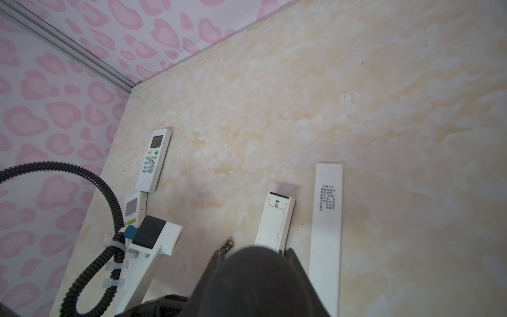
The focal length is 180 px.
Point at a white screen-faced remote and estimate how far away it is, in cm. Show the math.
Location: (154, 155)
Edge pixels: (144, 191), (161, 128)
Span in pixels = sqrt((161 - 144)**2 + (191 - 128)**2) = 65 px
Actual span ~ 13.1 cm
Distance = focal length * actual span / span in pixels = 180 * 13.1 / 65 = 36.3 cm
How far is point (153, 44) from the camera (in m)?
0.50
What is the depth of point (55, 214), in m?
0.49
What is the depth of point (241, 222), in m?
0.24
